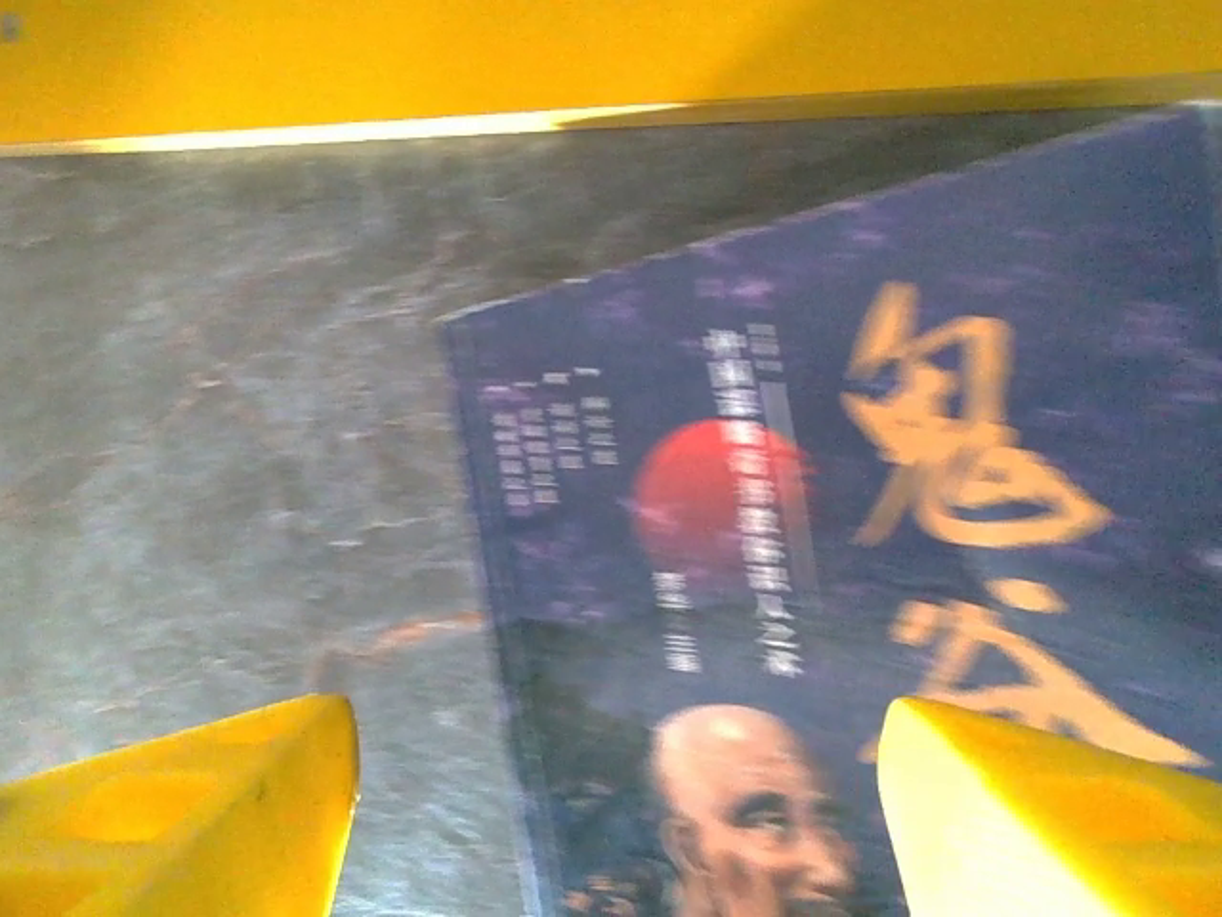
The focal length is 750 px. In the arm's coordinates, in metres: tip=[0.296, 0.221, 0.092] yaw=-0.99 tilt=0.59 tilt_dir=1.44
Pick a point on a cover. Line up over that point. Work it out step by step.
Cover: pixel (858, 478)
Spot straight below the gripper: (756, 611)
Offset right in the image ≈ 0.019 m
Offset up in the image ≈ 0.028 m
Image right, in the arm's axes = (cos(yaw), sin(yaw)) = (cos(-0.99), sin(-0.99)) = (0.549, -0.836)
Image up, in the arm's axes = (-sin(yaw), cos(yaw)) = (0.836, 0.549)
Move = offset right × image right + offset up × image up = 0.019 × (0.549, -0.836) + 0.028 × (0.836, 0.549) = (0.034, -0.001) m
Target = tip + move = (0.296, 0.221) + (0.034, -0.001) = (0.330, 0.220) m
Distance to move = √(0.034² + (-0.001)²) = 0.034 m
Lined up before the move (within 0.02 m)? 0.034 ≥ 0.02, so no
